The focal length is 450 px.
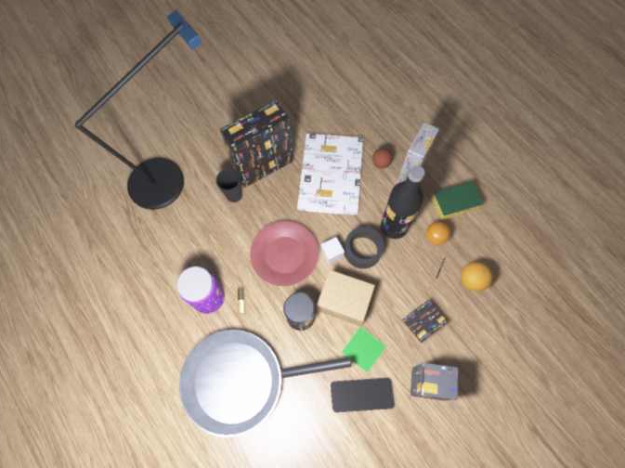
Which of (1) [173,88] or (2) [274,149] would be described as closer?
(2) [274,149]

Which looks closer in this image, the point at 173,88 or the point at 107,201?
the point at 107,201

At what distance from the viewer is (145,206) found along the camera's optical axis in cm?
124.3

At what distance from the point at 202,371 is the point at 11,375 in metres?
0.483

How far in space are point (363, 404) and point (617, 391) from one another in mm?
592

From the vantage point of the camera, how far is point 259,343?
3.574 feet

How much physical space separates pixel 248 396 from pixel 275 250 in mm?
375

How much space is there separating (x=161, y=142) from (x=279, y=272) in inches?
21.34

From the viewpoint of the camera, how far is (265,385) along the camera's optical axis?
1083mm

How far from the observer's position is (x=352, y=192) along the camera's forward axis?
4.121 feet

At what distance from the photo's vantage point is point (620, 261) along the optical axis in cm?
118.7

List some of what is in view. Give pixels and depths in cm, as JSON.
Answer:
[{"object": "bottle", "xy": [403, 204], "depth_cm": 103.2}, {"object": "box", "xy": [345, 298], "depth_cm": 108.8}, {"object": "pan", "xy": [236, 382], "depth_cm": 108.7}, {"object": "plate", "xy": [284, 253], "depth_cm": 120.1}]

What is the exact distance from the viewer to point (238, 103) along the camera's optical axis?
137.9 cm

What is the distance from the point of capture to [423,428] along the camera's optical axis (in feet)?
3.445

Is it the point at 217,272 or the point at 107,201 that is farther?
the point at 107,201

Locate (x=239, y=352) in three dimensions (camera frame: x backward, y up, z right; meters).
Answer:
(-1.112, -0.293, -0.182)

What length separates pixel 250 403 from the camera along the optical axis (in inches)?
42.10

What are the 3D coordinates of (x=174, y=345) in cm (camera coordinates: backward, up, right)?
(-112.3, -28.1, -34.8)
